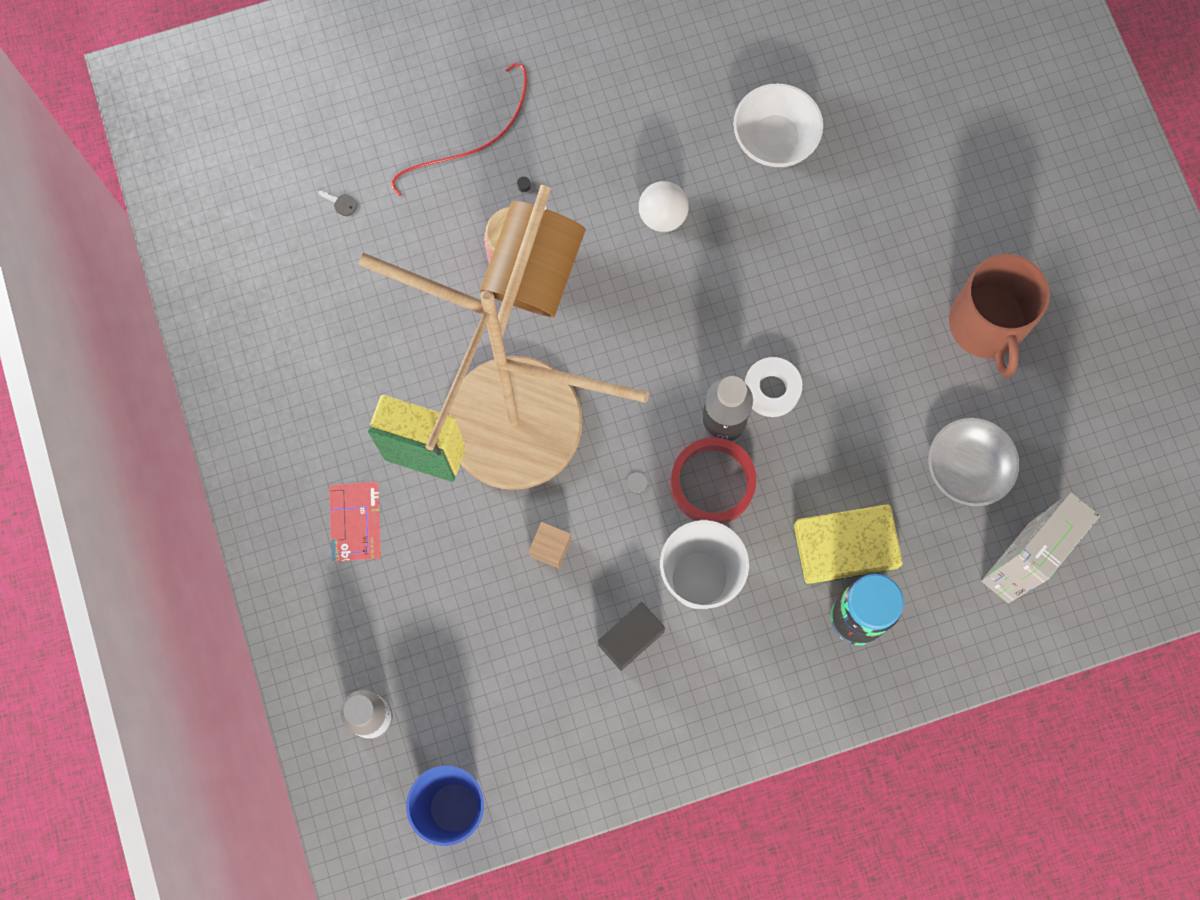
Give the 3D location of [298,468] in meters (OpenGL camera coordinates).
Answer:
(-0.335, -0.021, -1.778)

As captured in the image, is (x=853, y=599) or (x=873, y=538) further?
(x=873, y=538)

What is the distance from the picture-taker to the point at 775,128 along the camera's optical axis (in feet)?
6.135

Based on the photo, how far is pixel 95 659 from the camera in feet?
4.763

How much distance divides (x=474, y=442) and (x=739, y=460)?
0.294 m

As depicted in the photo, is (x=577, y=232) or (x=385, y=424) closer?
(x=385, y=424)

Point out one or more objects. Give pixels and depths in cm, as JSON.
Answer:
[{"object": "cup", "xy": [445, 805], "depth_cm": 168.6}, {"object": "key", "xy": [342, 203], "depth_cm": 185.0}]

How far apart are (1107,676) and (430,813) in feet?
3.825

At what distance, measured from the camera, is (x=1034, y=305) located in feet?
5.804

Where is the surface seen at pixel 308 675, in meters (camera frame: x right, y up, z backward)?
(-0.314, -0.243, -1.723)

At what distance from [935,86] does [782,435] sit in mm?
467

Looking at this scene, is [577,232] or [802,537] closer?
[577,232]

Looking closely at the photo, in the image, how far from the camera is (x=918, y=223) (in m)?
1.845

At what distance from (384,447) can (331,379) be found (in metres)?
0.386

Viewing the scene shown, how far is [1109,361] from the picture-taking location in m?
1.805

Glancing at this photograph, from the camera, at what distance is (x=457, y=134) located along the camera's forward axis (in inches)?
73.78

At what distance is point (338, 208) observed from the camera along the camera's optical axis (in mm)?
1848

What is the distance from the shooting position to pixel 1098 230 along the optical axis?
184.3 centimetres
